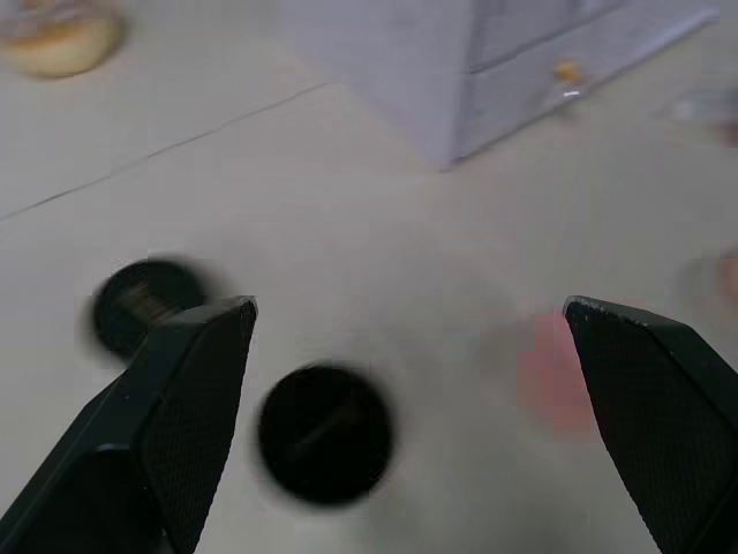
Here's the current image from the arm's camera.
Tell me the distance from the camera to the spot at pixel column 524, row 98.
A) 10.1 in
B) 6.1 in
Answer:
A) 10.1 in
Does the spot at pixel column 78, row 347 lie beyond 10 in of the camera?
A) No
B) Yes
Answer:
A) No
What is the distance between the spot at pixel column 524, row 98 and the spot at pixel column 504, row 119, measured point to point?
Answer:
0.6 in.
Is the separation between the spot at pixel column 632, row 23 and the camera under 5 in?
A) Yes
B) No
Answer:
B) No
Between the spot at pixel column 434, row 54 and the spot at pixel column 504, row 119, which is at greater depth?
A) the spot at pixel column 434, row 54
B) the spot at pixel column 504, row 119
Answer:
B) the spot at pixel column 504, row 119
